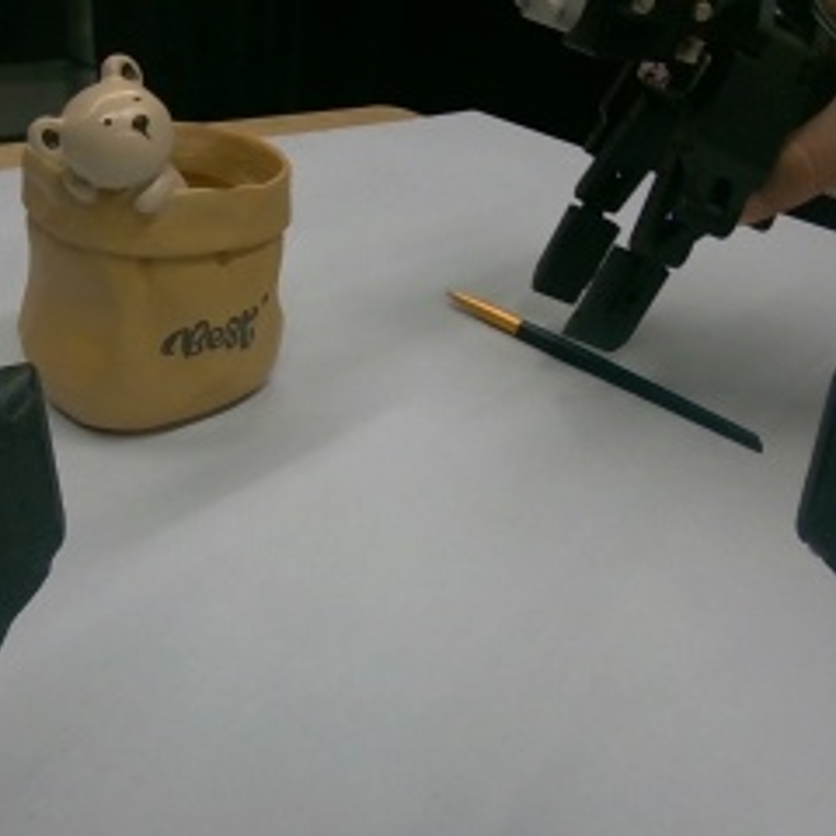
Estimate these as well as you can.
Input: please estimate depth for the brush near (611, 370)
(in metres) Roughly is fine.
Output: ~0.32 m
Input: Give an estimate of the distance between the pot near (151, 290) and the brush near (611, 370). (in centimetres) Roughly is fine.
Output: ~19 cm
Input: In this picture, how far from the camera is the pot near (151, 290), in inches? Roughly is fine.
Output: ~8 in
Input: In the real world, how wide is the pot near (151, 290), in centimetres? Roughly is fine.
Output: ~7 cm
